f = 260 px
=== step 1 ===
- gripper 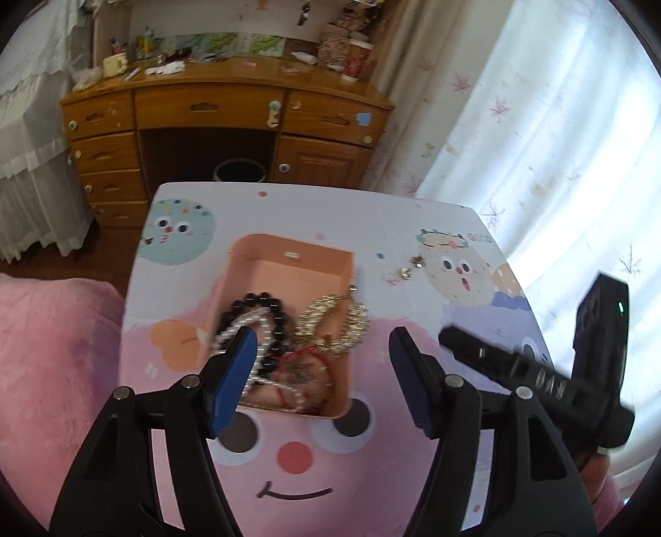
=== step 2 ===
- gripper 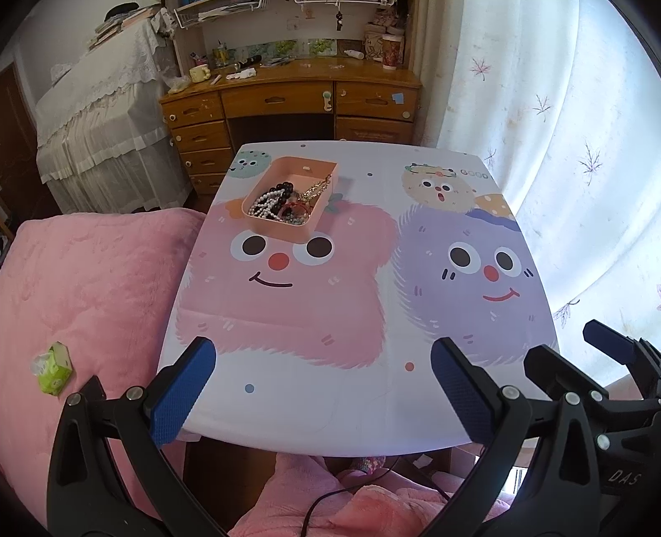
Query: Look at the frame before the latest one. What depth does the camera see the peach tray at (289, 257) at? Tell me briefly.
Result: Close to 12.0 in.
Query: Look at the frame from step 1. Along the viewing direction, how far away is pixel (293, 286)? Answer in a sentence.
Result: Pixel (293, 286) sits about 11.9 in away.
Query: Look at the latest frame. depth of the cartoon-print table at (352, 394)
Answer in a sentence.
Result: I'd say 12.1 in.
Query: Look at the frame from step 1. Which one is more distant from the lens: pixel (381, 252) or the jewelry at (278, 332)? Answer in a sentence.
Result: I think pixel (381, 252).
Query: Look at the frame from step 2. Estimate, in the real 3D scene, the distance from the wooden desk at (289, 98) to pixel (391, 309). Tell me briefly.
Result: About 37.8 in, straight-line.
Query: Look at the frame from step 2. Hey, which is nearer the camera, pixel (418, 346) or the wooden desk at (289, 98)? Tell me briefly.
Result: Should be pixel (418, 346).
